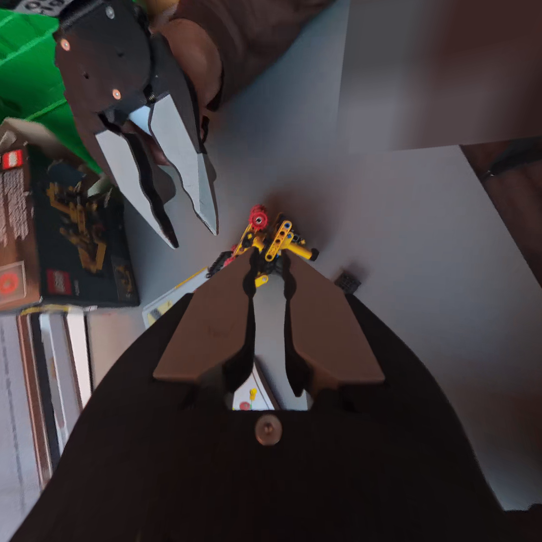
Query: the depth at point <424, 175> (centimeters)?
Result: 23.2
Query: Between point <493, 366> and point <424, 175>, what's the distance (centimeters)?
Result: 18.8
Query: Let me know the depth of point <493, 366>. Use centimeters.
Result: 20.0
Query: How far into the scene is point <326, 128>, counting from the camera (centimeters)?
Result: 26.2
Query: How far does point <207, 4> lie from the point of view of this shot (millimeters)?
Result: 202
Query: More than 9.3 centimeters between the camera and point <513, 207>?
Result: yes
